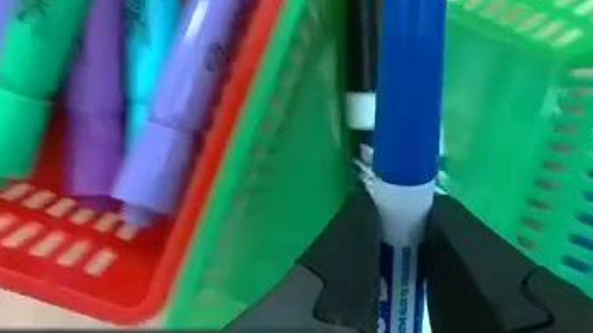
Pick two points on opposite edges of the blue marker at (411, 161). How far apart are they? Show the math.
Actual span ≈ 1.0 cm
Opposite edges: (374, 160), (436, 163)
Span in pixels = √((436 - 374)² + (163 - 160)²) = 62 px
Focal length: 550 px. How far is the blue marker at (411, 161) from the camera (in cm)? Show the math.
Distance = focal length × actual span / span in pixels = 550 × 1.0 / 62 = 8.9 cm
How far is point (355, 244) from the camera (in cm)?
8.1
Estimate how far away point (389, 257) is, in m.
0.095
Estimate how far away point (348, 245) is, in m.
0.080
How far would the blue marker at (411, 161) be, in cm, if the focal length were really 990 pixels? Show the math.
Distance = focal length × actual span / span in pixels = 990 × 1.0 / 62 = 16.0 cm
